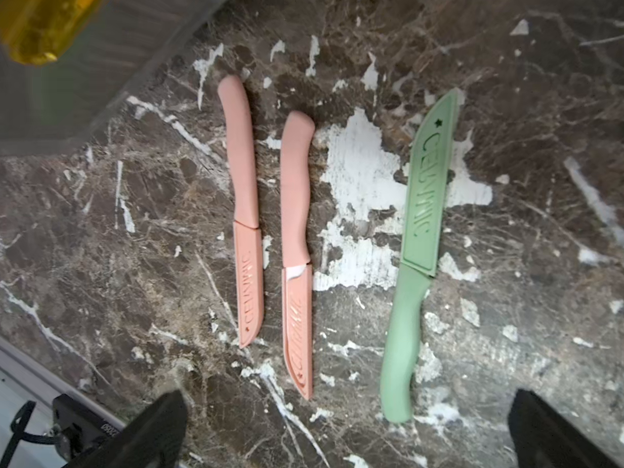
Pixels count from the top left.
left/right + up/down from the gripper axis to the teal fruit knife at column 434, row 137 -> Right by 0.043 m, then up by 0.047 m
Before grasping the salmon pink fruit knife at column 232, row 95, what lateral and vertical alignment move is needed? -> Left by 0.070 m, then up by 0.059 m
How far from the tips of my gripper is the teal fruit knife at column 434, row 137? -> 0.123 m
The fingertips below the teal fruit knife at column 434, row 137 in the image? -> Yes
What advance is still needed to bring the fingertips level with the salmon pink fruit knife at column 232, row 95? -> 0.154 m
